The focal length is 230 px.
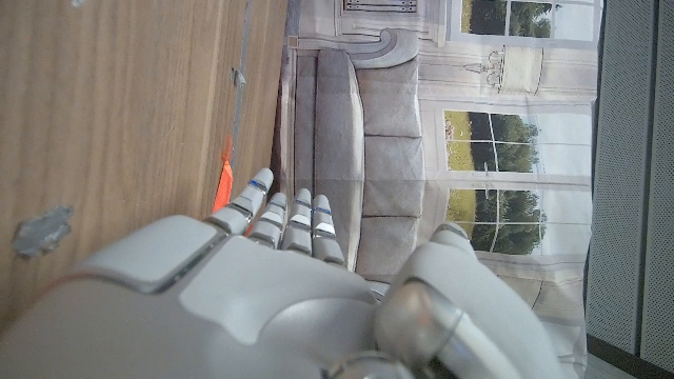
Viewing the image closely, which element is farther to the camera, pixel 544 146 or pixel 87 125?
pixel 544 146

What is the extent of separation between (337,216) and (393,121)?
0.261m

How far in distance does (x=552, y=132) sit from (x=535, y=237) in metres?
0.263

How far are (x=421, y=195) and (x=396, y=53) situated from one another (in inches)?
13.50

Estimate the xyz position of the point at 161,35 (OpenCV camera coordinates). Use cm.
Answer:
(-12.0, -10.1, 15.7)

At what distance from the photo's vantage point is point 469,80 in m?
0.622

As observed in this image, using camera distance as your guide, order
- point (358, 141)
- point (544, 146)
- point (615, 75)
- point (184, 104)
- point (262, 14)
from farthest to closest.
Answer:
point (615, 75) > point (544, 146) > point (358, 141) > point (262, 14) > point (184, 104)

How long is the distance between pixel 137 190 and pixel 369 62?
0.579 meters

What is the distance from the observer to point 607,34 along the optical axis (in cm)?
117.2

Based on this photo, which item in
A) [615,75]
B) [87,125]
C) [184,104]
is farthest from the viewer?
[615,75]

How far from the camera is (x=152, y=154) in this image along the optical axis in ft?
0.530

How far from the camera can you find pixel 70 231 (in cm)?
11.0

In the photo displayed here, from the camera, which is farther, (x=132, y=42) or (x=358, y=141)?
(x=358, y=141)

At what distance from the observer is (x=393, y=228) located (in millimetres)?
600

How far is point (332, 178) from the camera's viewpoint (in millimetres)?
567

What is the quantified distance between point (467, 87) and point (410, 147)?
0.755 ft

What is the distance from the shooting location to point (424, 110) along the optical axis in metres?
0.605

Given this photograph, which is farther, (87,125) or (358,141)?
(358,141)

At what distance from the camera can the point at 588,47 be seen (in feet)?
2.057

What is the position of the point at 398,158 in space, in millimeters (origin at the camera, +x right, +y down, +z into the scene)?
(143, -88, 573)

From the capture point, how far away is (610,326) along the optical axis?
3.597 feet

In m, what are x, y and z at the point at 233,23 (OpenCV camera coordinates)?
(-0.124, -0.186, 0.271)

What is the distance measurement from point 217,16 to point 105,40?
0.146 metres
